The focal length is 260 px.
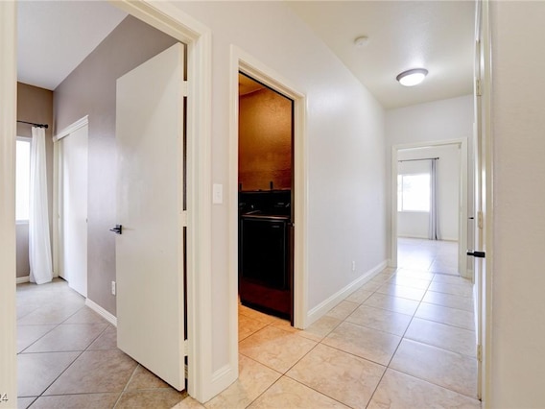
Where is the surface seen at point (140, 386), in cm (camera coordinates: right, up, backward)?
(-83, -114, -158)

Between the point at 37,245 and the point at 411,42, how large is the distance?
5271mm

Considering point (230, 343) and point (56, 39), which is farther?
point (56, 39)

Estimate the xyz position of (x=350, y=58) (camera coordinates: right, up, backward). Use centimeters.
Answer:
(90, 170, -305)

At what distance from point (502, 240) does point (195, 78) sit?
1577 mm

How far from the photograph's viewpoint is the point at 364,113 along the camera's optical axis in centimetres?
384

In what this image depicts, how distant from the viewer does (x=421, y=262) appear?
16.7 ft

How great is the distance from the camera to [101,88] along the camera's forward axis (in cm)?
251

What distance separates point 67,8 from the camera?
6.78 feet

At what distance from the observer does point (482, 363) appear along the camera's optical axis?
4.89 ft

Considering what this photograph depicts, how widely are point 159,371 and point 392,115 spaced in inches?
199

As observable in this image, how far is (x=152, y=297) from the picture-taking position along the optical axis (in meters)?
1.64

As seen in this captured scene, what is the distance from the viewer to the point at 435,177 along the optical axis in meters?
7.91

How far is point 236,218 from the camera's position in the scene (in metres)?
1.70

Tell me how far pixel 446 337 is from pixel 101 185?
136 inches

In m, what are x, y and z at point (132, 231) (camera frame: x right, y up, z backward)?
(-0.99, -0.19, -1.77)

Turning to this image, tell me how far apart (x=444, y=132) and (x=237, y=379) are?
4658 millimetres

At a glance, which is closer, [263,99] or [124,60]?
[124,60]

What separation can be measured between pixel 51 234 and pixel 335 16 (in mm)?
4572

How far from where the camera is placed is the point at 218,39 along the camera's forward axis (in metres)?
1.56

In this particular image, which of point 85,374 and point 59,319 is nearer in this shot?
point 85,374

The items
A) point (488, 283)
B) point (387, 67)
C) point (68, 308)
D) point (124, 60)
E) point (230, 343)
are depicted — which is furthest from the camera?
point (387, 67)

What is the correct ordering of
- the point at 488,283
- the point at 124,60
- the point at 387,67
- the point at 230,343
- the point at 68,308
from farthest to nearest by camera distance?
the point at 387,67
the point at 68,308
the point at 124,60
the point at 230,343
the point at 488,283
